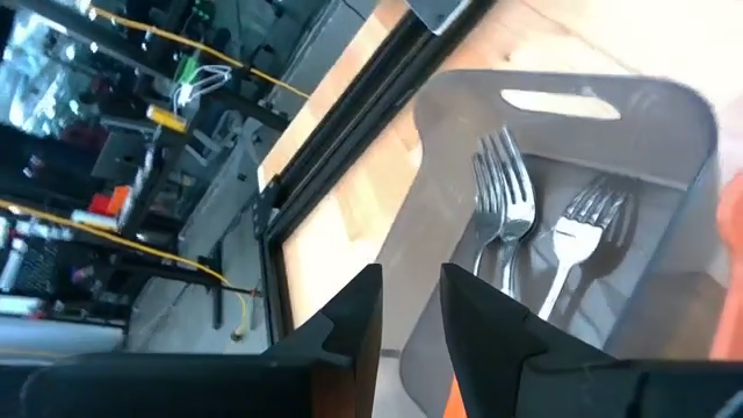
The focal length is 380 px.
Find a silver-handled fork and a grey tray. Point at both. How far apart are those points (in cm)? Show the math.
Silver-handled fork: pixel (592, 210), depth ~ 19.8 cm
Grey tray: pixel (671, 184), depth ~ 17.7 cm
Gap across the image ~ 2.9 cm
Depth gap = 19.8 - 17.7 = 2.1 cm
Straight-line distance = sqrt(gap across the image**2 + depth gap**2) = sqrt(2.9**2 + 2.1**2) = 3.6 cm
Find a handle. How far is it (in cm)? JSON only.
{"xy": [563, 268], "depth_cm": 19.9}
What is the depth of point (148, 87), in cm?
289.0
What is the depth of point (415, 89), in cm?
34.1
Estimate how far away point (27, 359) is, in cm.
330.9
